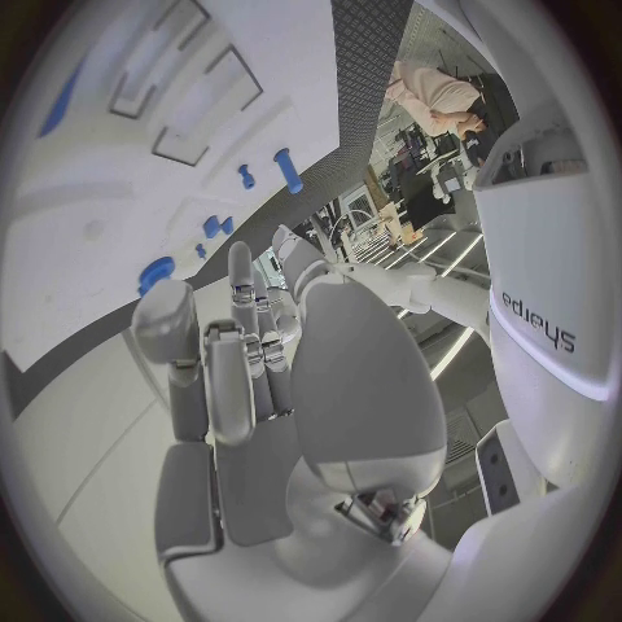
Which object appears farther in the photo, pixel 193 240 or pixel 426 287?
pixel 426 287

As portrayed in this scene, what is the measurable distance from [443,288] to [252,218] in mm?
488

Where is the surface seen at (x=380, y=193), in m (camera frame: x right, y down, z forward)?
(1.014, -1.272, 2.044)

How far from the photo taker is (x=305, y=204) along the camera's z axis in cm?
46.1

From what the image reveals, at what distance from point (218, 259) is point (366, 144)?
41.9 centimetres

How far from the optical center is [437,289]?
0.384 meters

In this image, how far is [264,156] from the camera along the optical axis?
0.164 meters

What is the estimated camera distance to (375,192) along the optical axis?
207.4cm

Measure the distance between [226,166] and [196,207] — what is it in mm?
59

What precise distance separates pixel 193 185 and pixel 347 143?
25.7cm

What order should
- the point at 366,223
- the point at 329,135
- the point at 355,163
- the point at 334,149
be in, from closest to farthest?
the point at 329,135, the point at 334,149, the point at 355,163, the point at 366,223

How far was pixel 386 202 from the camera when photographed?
6.783 feet

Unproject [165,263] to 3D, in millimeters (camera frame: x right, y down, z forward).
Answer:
(-207, -56, 206)

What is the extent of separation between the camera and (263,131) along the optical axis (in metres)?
0.129

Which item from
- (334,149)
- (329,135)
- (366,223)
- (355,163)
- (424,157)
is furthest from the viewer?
(366,223)

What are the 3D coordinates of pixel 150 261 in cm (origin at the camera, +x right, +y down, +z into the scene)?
(-21.7, -5.6, 18.4)

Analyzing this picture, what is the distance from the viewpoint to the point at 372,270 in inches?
14.81

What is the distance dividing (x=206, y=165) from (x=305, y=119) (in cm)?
10.8

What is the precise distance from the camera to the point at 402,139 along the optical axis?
158.8 cm

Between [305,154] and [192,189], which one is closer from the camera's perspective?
[192,189]

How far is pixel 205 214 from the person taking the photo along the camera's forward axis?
0.633 ft

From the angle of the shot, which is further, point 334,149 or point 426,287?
point 426,287

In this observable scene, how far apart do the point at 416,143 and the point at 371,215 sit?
1046mm
